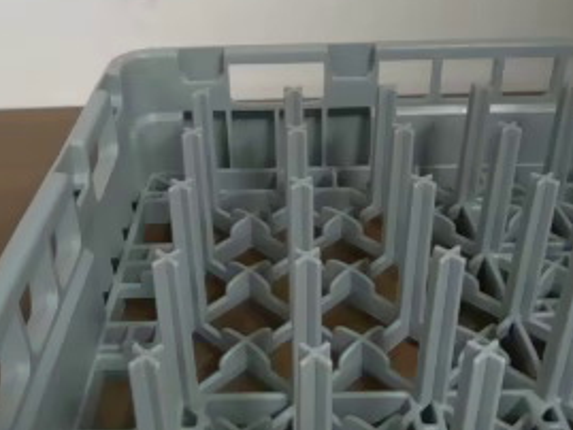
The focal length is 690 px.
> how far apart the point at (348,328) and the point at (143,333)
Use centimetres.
Around 10.1 centimeters.
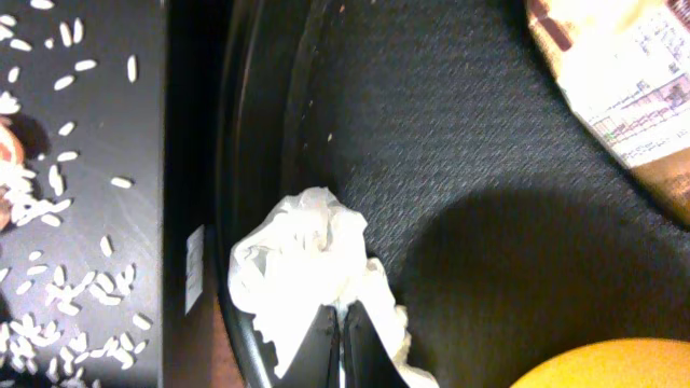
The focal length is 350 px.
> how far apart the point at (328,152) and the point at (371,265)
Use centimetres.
Around 3.8 centimeters.
